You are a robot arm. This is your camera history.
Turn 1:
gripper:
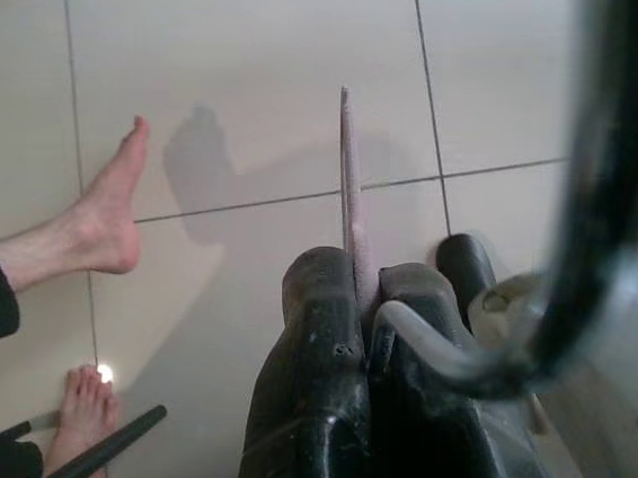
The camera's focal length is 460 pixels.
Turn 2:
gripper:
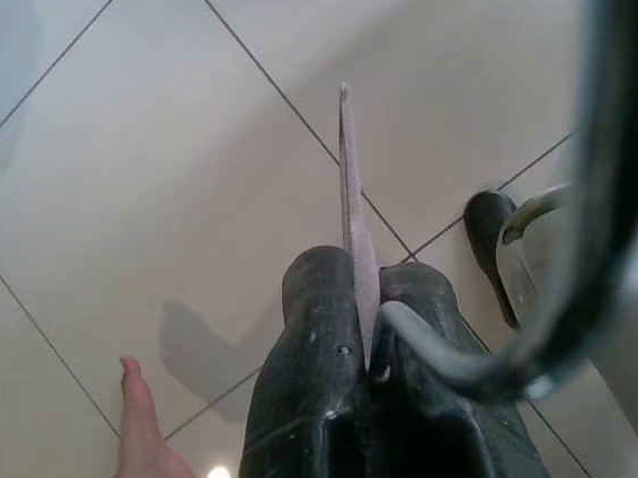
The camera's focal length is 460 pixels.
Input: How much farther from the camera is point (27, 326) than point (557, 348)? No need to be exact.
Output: about 67 cm
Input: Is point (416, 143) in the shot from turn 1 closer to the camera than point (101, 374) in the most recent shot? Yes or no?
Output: yes
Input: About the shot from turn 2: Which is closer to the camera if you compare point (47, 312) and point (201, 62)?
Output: point (201, 62)
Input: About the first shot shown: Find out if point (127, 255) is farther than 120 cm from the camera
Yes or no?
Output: no
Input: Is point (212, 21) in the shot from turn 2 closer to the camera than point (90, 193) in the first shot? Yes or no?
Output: no
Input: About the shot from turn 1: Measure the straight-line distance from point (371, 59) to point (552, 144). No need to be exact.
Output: about 27 cm
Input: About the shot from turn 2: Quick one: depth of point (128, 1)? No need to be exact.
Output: about 65 cm
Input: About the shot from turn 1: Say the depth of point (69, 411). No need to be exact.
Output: about 64 cm
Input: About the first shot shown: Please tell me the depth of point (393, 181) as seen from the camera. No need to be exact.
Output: about 64 cm
